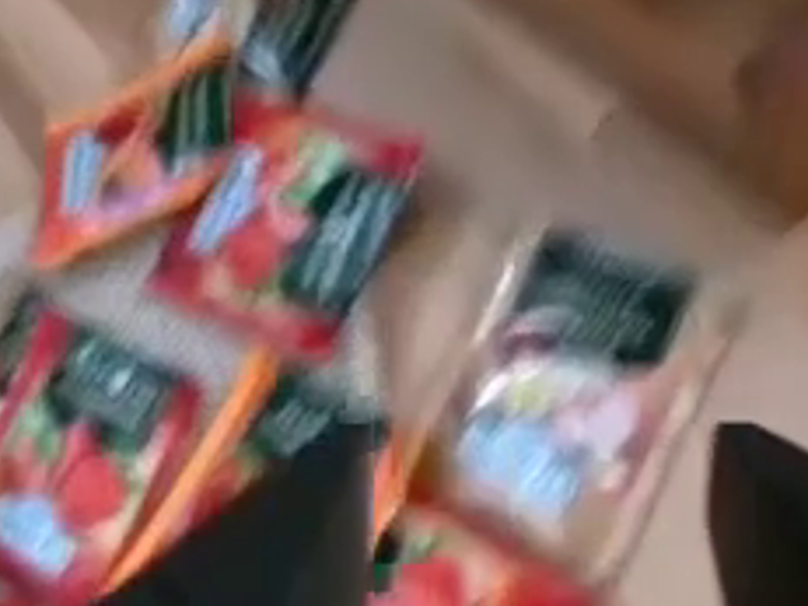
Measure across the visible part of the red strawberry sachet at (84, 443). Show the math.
Actual size: about 7.2 cm
Opposite edges: (14, 583), (132, 348)
Apparent size = sqrt((132 - 14)^2 + (583 - 348)^2) = 263 px
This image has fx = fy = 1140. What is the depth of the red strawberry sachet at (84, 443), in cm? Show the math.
Depth = focal length * actual size / apparent size = 1140 * 7.2 / 263 = 31.2 cm
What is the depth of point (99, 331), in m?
0.335
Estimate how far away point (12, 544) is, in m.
0.316
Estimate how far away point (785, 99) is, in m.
0.231
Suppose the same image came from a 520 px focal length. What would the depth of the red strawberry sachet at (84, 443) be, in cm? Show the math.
Depth = focal length * actual size / apparent size = 520 * 7.2 / 263 = 14.2 cm
